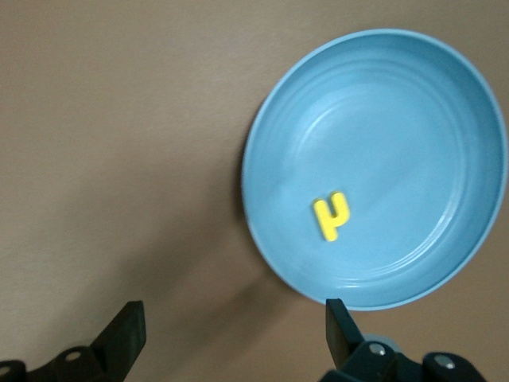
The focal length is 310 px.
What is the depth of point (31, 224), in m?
0.209
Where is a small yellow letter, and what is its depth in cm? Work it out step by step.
Position in the image: (330, 215)
Opposite edges: (318, 222), (349, 210)
Size in pixels = sqrt((349 - 318)^2 + (222 - 210)^2) = 33 px
Physical size: about 2.5 cm
Distance from the camera = focal length * physical size / size in pixels = 310 * 2.5 / 33 = 23.5 cm
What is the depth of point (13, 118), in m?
0.197
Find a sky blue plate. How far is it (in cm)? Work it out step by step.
Position in the image: (398, 118)
Opposite edges: (374, 30), (374, 309)
Size in pixels = 309 - 30 = 279 px
Physical size: about 19.5 cm
Distance from the camera = focal length * physical size / size in pixels = 310 * 19.5 / 279 = 21.7 cm
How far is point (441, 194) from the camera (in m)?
0.242
